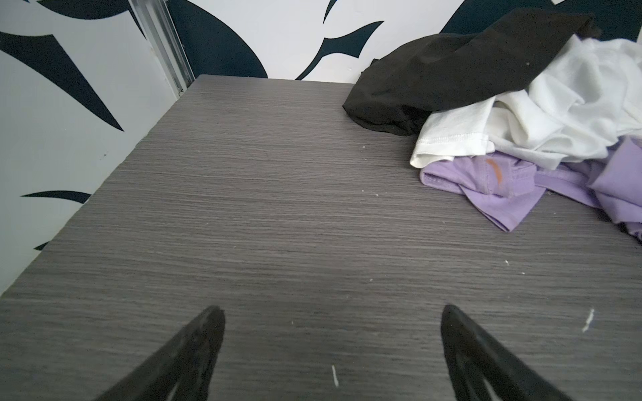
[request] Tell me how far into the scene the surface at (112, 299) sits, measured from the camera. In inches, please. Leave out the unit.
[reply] 6.4
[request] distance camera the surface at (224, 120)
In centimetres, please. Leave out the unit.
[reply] 31.1
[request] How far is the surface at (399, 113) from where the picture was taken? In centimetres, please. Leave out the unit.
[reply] 25.5
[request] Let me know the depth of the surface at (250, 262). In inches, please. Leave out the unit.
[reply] 7.2
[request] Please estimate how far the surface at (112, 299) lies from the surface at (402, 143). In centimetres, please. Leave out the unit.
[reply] 30.8
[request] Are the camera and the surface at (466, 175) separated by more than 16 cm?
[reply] yes
